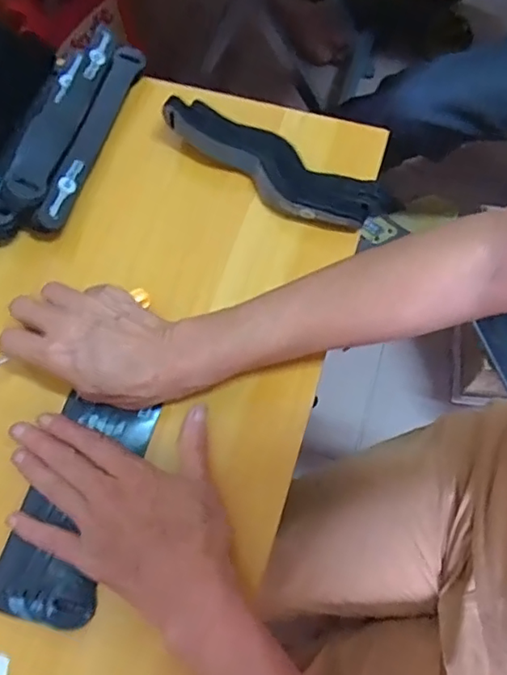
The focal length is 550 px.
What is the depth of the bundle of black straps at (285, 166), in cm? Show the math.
Edges: (164, 103), (394, 210)
Actual size ≈ 20.5 cm
Size in pixels = √((394 - 164)² + (210 - 103)²) = 254 px
Depth = focal length · actual size / size in pixels = 550 · 20.5 / 254 = 44.4 cm
